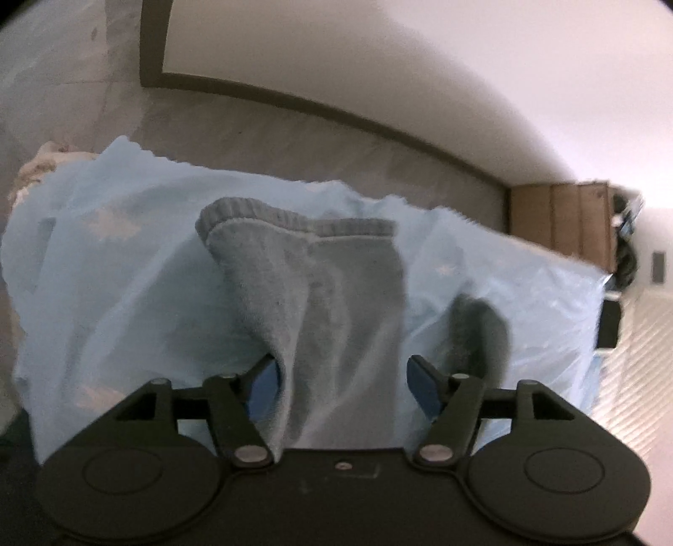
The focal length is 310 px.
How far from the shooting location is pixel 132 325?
19.6cm

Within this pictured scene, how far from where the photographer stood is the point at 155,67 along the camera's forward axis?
1.636ft

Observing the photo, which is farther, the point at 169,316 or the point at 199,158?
the point at 199,158

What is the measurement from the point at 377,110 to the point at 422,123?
0.148 meters

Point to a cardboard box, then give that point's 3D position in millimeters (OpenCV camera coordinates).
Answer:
(564,219), at (968, -331, 1122)

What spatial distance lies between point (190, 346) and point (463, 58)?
682 mm

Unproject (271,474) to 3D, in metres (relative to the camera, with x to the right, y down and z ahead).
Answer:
(-0.015, 0.037, 0.053)

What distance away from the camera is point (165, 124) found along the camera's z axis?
24.61 inches

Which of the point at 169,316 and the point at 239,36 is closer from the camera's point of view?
the point at 169,316

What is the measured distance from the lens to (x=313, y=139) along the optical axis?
33.56 inches

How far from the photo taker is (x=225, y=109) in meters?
0.701

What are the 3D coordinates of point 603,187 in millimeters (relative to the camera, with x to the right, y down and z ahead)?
(1094, -453, 937)

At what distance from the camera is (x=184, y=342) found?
216 millimetres

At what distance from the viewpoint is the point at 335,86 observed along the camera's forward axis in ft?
2.182

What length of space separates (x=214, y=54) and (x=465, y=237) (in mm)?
659

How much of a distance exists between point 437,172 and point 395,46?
2.289ft

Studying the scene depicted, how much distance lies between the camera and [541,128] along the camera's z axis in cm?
68.3

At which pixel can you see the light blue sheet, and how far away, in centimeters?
[105, 294], 18.4 centimeters

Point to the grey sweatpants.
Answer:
[320, 286]

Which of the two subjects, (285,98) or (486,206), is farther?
(486,206)
